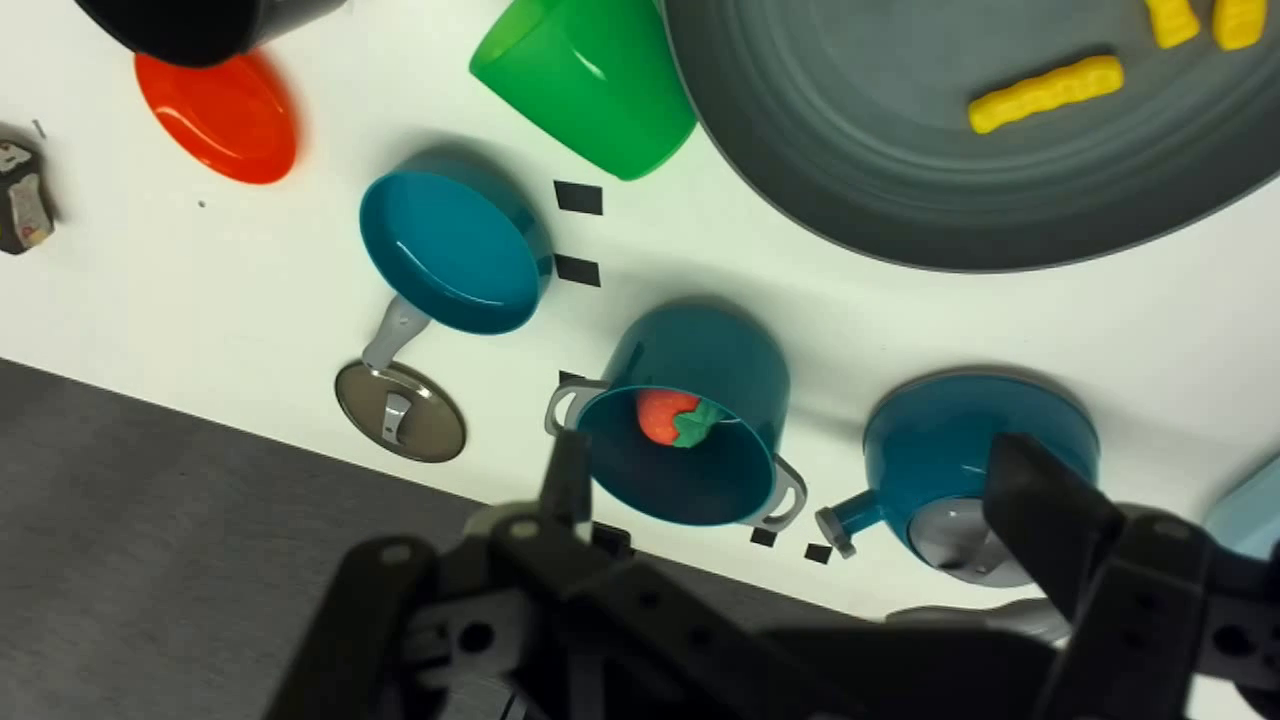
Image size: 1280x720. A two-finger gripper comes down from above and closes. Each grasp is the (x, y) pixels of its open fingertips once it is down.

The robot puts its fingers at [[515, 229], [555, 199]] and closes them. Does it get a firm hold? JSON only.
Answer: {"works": true}

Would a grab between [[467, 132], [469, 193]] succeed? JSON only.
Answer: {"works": true}

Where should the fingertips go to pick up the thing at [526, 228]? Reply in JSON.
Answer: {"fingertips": [[469, 199], [528, 156]]}

